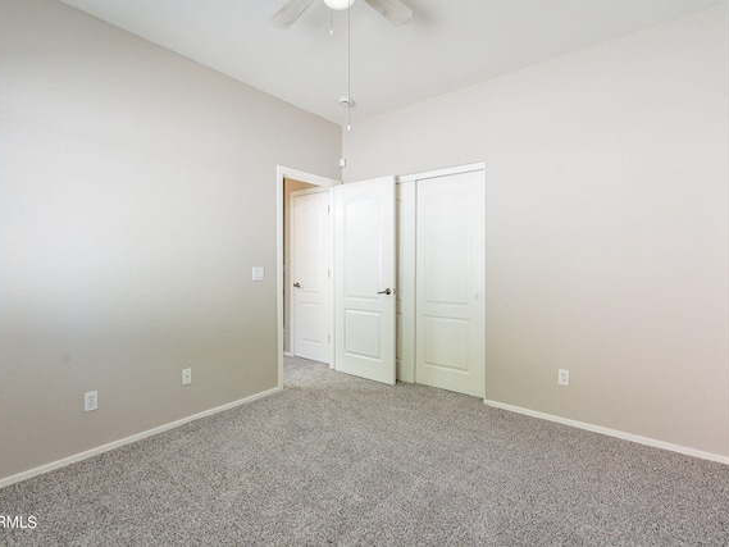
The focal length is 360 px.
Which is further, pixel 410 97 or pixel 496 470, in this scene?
pixel 410 97

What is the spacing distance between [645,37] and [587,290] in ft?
5.58

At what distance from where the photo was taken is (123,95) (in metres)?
2.38

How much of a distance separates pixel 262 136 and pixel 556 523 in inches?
133

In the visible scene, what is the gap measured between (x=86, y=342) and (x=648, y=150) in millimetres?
3812

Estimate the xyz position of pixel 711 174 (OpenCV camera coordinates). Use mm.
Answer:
(2090, -595, 2257)

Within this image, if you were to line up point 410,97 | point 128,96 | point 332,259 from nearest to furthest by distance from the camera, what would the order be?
point 128,96 < point 410,97 < point 332,259

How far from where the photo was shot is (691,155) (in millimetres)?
2314

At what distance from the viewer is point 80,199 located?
2.18 m

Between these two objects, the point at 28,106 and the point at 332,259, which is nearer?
the point at 28,106

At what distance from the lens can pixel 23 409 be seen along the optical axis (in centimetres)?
199

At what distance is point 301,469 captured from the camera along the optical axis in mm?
2127

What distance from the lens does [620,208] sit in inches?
100

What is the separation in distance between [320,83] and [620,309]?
9.57ft

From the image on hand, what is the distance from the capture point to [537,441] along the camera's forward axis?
251cm

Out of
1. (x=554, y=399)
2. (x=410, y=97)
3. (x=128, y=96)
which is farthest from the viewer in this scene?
(x=410, y=97)

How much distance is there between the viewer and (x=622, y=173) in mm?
2539

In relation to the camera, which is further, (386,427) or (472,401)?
(472,401)

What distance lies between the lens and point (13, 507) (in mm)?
1753

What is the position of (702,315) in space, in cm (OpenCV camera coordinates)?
(208, 26, 230)

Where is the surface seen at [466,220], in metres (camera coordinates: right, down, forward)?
(0.93, -0.48, 3.34)

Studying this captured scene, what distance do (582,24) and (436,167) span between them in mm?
1419

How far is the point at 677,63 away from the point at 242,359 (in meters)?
3.74
